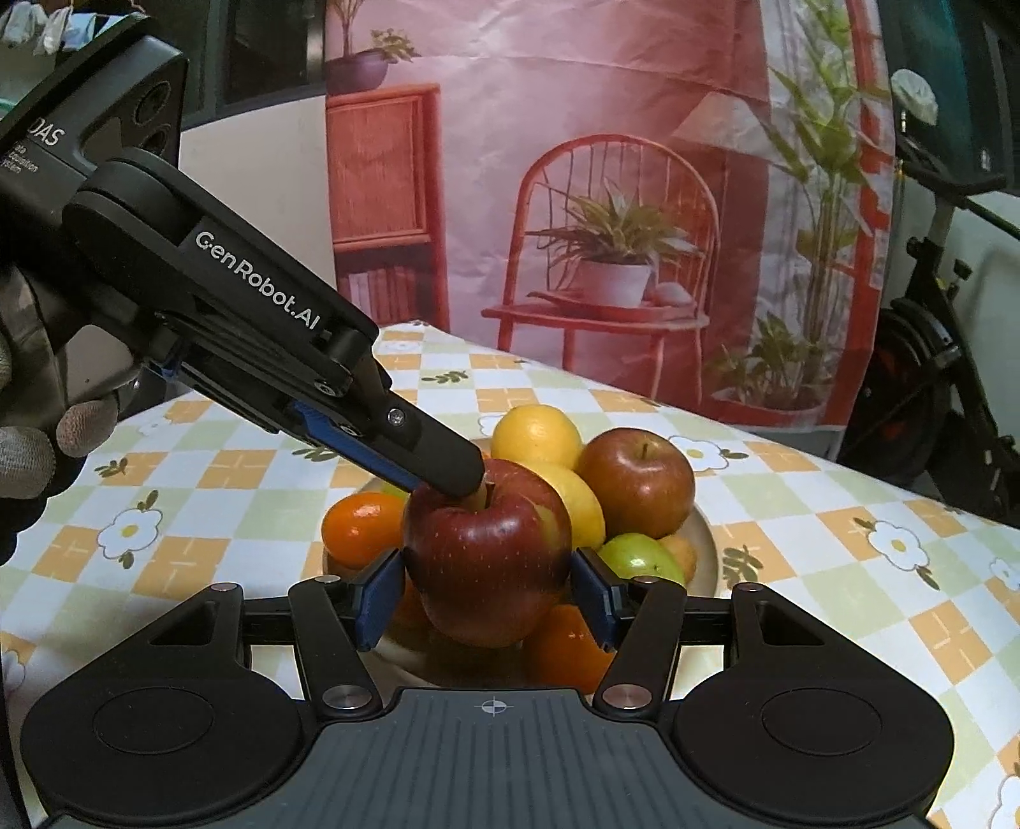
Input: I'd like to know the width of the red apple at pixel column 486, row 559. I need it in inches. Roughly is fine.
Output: Approximately 2 inches.
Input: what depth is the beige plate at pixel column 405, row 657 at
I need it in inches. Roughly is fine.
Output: About 7 inches from the camera.
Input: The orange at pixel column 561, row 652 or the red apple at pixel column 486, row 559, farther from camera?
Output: The orange sits farther back.
